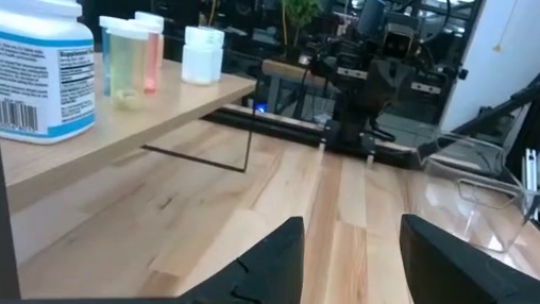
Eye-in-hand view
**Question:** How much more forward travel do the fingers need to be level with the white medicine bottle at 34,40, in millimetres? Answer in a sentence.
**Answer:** Moving straight along its axis, the tool tip reaches the level of the white medicine bottle at 34,40 after 79 millimetres.

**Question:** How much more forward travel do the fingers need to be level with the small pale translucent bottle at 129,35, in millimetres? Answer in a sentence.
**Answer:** Moving straight along its axis, the tool tip reaches the level of the small pale translucent bottle at 129,35 after 207 millimetres.

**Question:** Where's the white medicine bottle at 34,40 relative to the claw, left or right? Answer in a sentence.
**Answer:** Relative to the gripper, the white medicine bottle at 34,40 is on the left.

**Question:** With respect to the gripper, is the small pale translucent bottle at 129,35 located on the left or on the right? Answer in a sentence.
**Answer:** In this image, the small pale translucent bottle at 129,35 sits on the gripper's left.

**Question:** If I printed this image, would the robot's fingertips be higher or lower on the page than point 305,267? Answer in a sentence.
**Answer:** The robot's fingertips are higher in the image.

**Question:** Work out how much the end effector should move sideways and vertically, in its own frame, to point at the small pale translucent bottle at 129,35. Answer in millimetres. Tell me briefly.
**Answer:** You'd move 169 millimetres to the left and 65 millimetres up.

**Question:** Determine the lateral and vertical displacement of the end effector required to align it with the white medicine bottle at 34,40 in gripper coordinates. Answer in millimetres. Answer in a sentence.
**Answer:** It's 148 millimetres to the left and 59 millimetres up in the gripper's frame.

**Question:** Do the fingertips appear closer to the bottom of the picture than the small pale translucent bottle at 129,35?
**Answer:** Yes.

